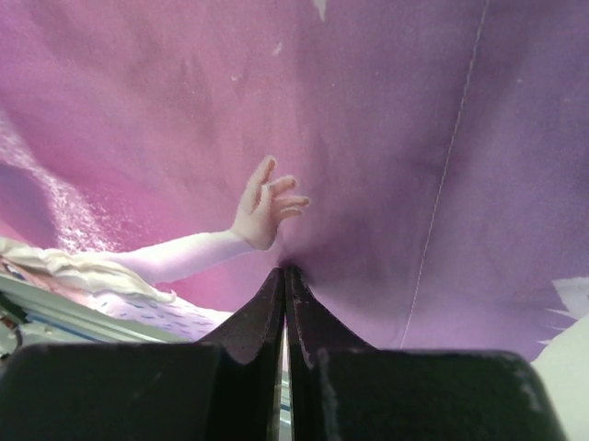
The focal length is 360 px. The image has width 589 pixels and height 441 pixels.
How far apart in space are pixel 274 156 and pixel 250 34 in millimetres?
35

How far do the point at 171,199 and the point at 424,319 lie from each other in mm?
112

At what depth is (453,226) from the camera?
0.105 meters

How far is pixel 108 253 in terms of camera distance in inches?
7.56

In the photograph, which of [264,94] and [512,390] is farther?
[264,94]

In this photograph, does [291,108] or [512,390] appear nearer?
[512,390]

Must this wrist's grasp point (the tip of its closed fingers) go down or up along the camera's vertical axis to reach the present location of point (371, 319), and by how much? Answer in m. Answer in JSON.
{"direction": "down", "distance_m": 0.022}

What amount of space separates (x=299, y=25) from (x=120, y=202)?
11.4cm

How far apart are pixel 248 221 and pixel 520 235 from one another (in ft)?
0.286

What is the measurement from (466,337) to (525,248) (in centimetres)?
5.7

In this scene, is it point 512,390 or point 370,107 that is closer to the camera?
point 512,390

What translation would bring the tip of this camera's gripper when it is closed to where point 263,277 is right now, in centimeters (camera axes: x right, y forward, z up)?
(-1.0, 1.1, -0.4)

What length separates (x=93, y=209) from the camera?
0.168 meters

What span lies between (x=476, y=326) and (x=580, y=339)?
0.031 m

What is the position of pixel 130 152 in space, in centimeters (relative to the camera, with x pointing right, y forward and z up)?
(-6.0, 13.2, 2.6)

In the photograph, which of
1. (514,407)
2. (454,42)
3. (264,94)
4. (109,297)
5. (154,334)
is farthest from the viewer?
(154,334)

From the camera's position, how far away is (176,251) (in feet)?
0.532

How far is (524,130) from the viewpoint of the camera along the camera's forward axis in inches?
3.14

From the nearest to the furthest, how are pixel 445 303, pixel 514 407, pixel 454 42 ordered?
pixel 514 407, pixel 454 42, pixel 445 303

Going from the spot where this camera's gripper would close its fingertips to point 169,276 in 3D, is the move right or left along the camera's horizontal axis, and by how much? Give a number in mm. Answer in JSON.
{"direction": "left", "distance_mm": 57}

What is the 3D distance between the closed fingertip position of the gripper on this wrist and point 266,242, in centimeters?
1.9

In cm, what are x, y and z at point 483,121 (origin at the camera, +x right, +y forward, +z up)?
(4.3, 8.2, 2.3)

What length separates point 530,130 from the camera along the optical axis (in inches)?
3.12

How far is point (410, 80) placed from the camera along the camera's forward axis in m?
0.081

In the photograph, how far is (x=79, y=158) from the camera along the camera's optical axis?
144mm

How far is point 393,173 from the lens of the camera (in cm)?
10.0

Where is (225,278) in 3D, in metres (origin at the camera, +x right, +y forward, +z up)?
(-0.033, 0.174, -0.027)
